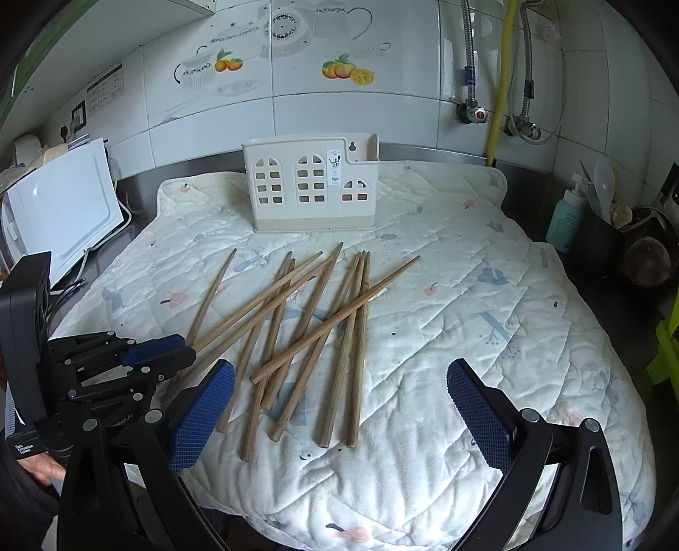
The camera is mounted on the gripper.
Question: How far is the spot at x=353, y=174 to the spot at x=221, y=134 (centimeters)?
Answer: 34.3

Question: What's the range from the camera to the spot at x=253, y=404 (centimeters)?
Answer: 17.3

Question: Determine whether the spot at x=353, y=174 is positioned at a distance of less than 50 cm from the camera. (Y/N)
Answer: Y

